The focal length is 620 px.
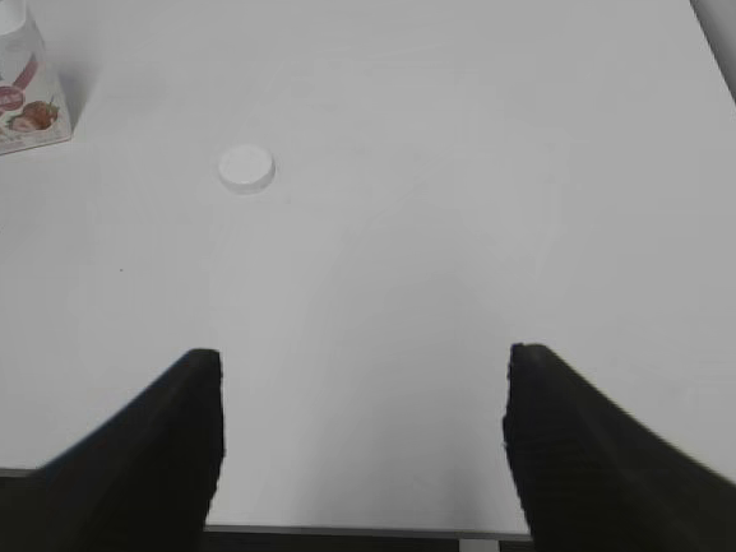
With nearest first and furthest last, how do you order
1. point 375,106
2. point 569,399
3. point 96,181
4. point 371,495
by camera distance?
point 569,399
point 371,495
point 96,181
point 375,106

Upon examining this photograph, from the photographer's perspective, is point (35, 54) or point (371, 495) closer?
point (371, 495)

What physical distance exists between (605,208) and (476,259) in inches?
4.12

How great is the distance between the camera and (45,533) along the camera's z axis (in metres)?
0.066

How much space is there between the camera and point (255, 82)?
1.646 ft

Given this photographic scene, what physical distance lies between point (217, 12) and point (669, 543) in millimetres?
573

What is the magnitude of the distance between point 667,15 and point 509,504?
465 mm

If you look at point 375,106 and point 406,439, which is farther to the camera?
point 375,106

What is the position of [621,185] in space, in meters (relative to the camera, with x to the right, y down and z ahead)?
(0.183, -0.065, 0.450)

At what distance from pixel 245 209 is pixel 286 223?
3.1 centimetres

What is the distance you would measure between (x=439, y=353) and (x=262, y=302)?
0.374 ft

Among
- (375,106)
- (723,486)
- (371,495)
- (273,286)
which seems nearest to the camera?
(723,486)

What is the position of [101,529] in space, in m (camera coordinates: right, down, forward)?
(-0.029, 0.027, 0.069)

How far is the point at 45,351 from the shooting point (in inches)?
14.58

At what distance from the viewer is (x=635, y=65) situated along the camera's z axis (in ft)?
1.713

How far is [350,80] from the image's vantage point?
50.5 cm

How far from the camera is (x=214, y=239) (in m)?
0.417

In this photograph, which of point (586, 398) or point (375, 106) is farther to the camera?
point (375, 106)

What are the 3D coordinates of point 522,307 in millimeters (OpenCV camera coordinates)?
(97, 20, 393)

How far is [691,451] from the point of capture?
1.139 ft

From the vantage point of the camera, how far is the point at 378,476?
0.336 meters

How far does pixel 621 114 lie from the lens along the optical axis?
0.490 meters

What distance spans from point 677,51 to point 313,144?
0.327 m
